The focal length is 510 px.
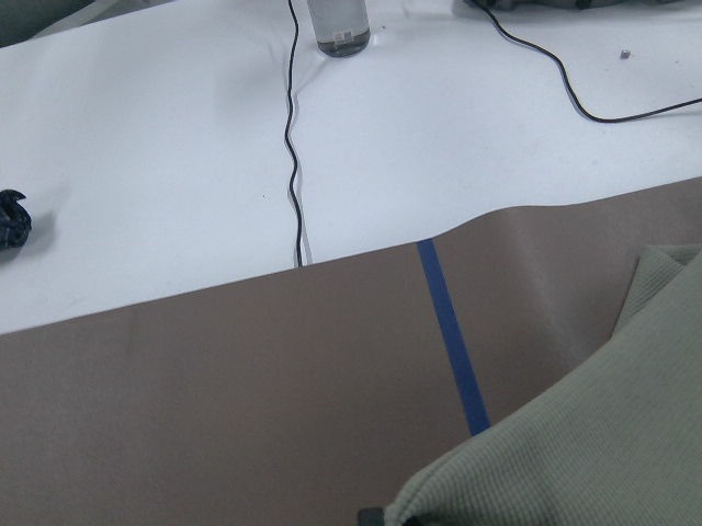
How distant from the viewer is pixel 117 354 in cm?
32.9

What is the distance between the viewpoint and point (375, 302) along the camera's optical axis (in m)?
0.314

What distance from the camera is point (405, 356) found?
288 millimetres

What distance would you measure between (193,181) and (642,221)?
45.2cm

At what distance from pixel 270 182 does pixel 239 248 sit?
91 mm

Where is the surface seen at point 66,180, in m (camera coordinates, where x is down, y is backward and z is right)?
(-0.105, -0.622, -0.348)

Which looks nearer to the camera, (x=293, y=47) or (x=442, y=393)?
(x=442, y=393)

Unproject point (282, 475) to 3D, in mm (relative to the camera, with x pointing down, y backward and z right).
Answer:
(108, -263, -36)

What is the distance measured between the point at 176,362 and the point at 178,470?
6.7 cm

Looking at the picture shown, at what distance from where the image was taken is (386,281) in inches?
12.70

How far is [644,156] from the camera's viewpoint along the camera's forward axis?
1.580ft

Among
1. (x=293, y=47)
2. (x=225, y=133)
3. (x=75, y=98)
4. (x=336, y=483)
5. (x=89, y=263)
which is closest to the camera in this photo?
(x=336, y=483)

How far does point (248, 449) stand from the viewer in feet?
0.901

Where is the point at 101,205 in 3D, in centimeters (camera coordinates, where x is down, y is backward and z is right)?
(-6.9, -57.8, -28.3)

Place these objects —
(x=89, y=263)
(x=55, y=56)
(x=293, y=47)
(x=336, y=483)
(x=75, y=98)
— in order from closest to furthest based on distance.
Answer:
(x=336, y=483) < (x=89, y=263) < (x=293, y=47) < (x=75, y=98) < (x=55, y=56)

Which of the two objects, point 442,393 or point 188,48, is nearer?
point 442,393

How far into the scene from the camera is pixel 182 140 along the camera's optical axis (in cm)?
62.3

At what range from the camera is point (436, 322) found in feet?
0.975

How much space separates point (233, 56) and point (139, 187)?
25.6cm

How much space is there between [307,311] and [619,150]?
14.25 inches

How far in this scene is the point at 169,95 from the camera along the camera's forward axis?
0.692 m

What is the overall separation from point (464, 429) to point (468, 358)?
0.128 feet

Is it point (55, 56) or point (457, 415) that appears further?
point (55, 56)
